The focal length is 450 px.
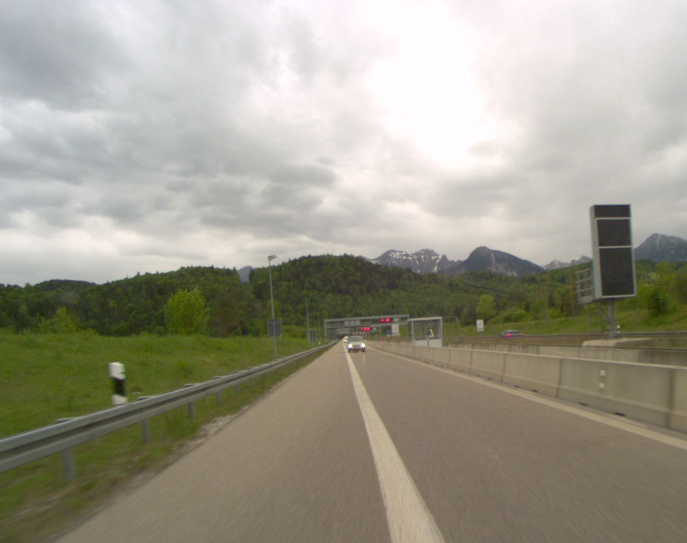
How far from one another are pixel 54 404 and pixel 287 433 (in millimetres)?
7528

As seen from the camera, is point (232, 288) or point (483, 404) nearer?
point (483, 404)

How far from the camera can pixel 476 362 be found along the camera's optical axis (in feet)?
50.0

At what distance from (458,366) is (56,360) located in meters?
14.8

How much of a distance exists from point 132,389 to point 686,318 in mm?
41231

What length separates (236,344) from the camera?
43.7 metres

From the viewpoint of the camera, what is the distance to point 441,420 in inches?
319

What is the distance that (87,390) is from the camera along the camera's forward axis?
14.9m

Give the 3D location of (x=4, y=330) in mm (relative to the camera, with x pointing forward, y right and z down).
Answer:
(23284, -14760, 2883)

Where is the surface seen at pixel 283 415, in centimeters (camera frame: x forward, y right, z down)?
(995, -122, 317)

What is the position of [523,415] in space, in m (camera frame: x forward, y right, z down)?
(7.87, 3.50, 2.74)

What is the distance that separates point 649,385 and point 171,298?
182 ft

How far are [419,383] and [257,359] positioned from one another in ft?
74.9

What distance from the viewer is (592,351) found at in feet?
45.8

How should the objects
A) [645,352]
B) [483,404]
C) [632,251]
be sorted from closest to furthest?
[483,404], [645,352], [632,251]

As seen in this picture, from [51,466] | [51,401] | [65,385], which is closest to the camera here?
[51,466]

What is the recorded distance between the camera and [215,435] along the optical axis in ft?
28.1

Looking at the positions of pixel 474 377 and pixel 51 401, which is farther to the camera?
pixel 474 377

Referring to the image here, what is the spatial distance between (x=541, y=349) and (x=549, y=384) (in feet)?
31.7

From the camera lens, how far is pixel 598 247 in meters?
14.0

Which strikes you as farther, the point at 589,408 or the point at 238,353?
the point at 238,353

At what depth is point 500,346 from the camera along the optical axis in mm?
23333

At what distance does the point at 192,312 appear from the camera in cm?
5556
